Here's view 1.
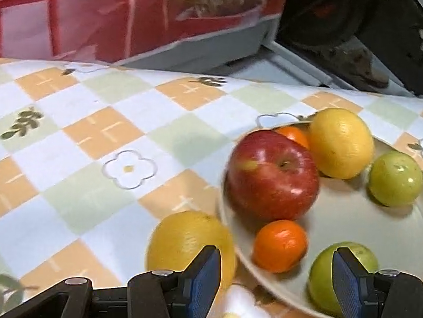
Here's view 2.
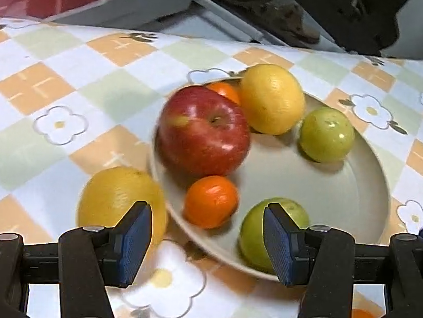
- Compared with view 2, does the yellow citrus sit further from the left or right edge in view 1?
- Left
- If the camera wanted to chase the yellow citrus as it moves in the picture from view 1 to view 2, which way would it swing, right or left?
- Left
